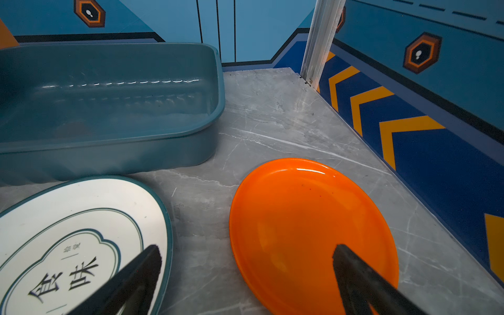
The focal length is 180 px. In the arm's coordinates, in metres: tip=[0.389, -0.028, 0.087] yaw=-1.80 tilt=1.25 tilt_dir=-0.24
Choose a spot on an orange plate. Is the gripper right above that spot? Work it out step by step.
Orange plate: at (300, 218)
Going straight down, the gripper lands at: (242, 279)
Error right in the picture ≈ 0.061 m
Error up in the picture ≈ 0.053 m
Picture right, in the arm's axes = (cos(yaw), sin(yaw)) = (cos(-1.80), sin(-1.80)) = (-0.227, -0.974)
Picture up, in the arm's axes = (-sin(yaw), cos(yaw)) = (0.974, -0.227)
Move = error right * picture right + error up * picture up = 0.061 * (-0.227, -0.974) + 0.053 * (0.974, -0.227) = (0.038, -0.071) m
Goal = tip + move = (0.389, -0.028) + (0.038, -0.071) = (0.427, -0.099) m
Distance to move = sqrt(0.038^2 + (-0.071)^2) = 0.081 m
Lined up (within 0.02 m)? 0.081 >= 0.02, so no
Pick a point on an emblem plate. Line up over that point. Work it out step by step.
Emblem plate: at (68, 231)
Going straight down, the gripper lands at: (242, 279)
Error right in the picture ≈ -0.165 m
Error up in the picture ≈ 0.039 m
Picture right, in the arm's axes = (cos(yaw), sin(yaw)) = (cos(-1.80), sin(-1.80)) = (-0.227, -0.974)
Picture up, in the arm's axes = (-sin(yaw), cos(yaw)) = (0.974, -0.227)
Move = error right * picture right + error up * picture up = -0.165 * (-0.227, -0.974) + 0.039 * (0.974, -0.227) = (0.075, 0.152) m
Goal = tip + move = (0.389, -0.028) + (0.075, 0.152) = (0.464, 0.124) m
Distance to move = sqrt(0.075^2 + 0.152^2) = 0.169 m
Already lined up (within 0.02 m)? 0.169 >= 0.02, so no
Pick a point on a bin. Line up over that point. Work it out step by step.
Bin: at (109, 147)
Going straight down, the gripper lands at: (242, 279)
Error right in the picture ≈ -0.127 m
Error up in the picture ≈ 0.092 m
Picture right, in the arm's axes = (cos(yaw), sin(yaw)) = (cos(-1.80), sin(-1.80)) = (-0.227, -0.974)
Picture up, in the arm's axes = (-sin(yaw), cos(yaw)) = (0.974, -0.227)
Move = error right * picture right + error up * picture up = -0.127 * (-0.227, -0.974) + 0.092 * (0.974, -0.227) = (0.118, 0.103) m
Goal = tip + move = (0.389, -0.028) + (0.118, 0.103) = (0.507, 0.075) m
Distance to move = sqrt(0.118^2 + 0.103^2) = 0.157 m
Already lined up (within 0.02 m)? 0.157 >= 0.02, so no
